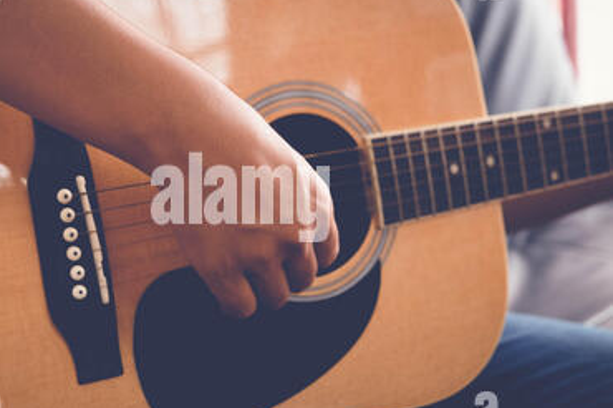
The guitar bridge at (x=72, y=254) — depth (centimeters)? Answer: 38.4 cm
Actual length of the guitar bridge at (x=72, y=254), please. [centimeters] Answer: 15.5 cm
